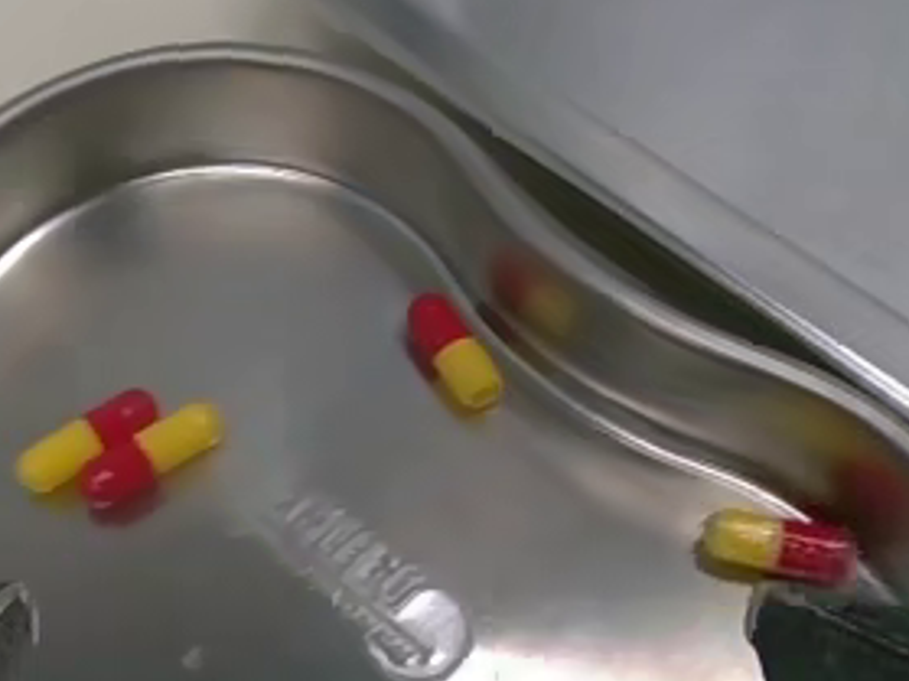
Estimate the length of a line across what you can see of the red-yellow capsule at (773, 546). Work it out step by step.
True span ≈ 2.0 cm
Opposite edges: (701, 534), (855, 560)
Apparent span = √((855 - 701)² + (560 - 534)²) = 156 px
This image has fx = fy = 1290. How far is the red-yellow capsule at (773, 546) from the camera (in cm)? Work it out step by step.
Depth = focal length × true span / apparent span = 1290 × 2.0 / 156 = 16.5 cm
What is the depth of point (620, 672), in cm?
17.1
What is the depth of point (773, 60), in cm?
22.5
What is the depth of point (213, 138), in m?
0.21
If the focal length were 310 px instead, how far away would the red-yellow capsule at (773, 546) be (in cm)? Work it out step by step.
Depth = focal length × true span / apparent span = 310 × 2.0 / 156 = 4.0 cm
